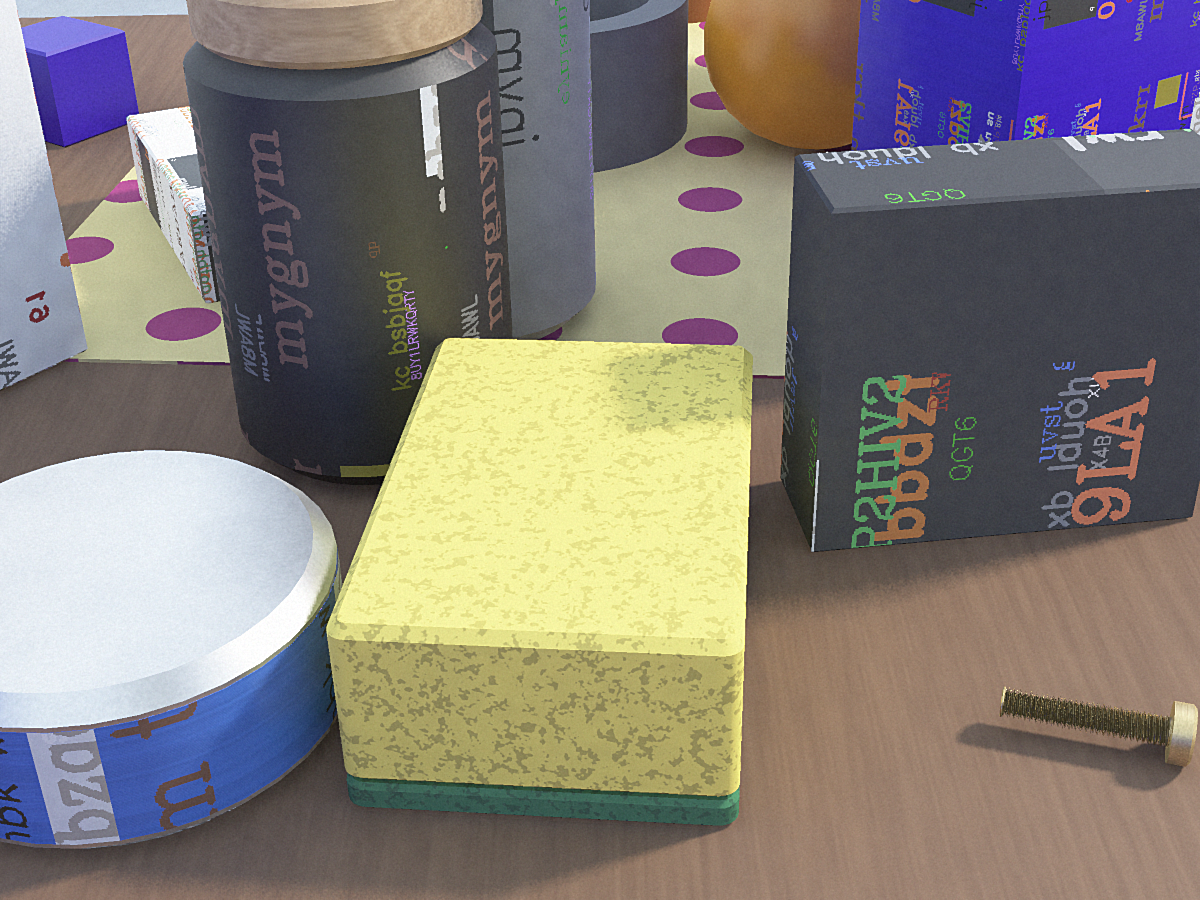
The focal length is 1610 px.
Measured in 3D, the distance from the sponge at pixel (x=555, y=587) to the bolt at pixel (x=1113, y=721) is 11 cm.
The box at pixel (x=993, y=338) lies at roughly 33 cm from the camera.
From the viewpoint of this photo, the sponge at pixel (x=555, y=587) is 28 cm away.
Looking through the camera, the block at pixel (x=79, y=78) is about 58 cm away.
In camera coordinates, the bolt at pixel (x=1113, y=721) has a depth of 29 cm.
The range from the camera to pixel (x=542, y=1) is 39 cm.
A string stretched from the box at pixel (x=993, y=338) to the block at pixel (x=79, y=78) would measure 38 cm.
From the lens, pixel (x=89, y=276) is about 48 cm away.
